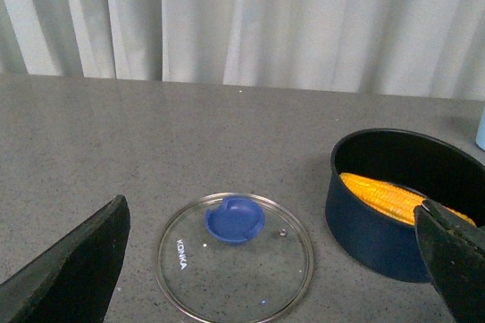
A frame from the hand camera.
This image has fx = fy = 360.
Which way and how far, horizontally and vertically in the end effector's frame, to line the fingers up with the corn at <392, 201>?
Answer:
155 millimetres right, 176 millimetres down.
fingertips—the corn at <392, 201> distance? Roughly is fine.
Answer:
314 millimetres.
